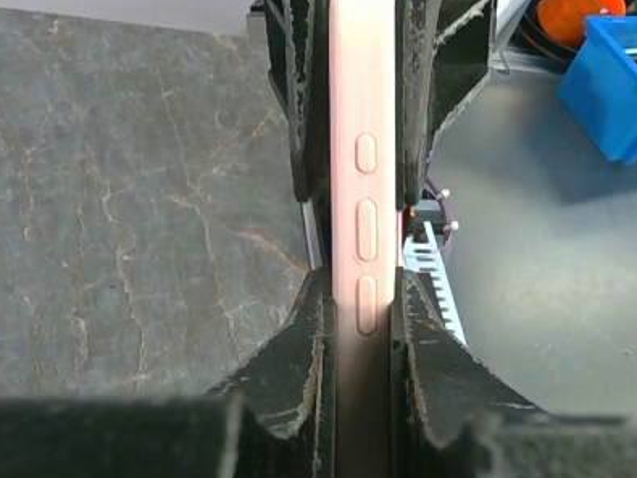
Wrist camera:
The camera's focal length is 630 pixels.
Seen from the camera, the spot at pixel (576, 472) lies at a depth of 3.2 cm.
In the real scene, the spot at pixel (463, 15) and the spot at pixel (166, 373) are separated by 38.4 cm, point to point.
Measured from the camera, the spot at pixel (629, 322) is 61.0 cm away.
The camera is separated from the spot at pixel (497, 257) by 61.9 cm.
